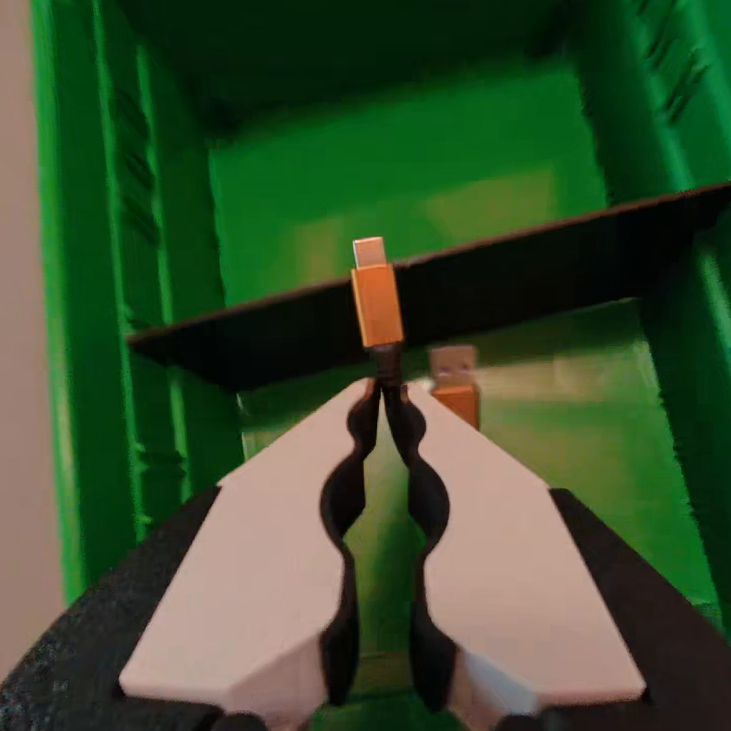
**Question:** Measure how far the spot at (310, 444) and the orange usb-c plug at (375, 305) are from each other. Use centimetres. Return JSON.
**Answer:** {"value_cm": 4.3}

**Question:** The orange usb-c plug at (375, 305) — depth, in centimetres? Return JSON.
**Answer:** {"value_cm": 13.5}

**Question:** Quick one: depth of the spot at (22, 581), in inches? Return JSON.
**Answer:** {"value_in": 9.6}

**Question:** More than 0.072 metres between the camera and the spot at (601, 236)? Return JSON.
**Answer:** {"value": true}

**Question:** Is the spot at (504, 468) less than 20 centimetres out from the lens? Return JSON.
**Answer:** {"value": true}

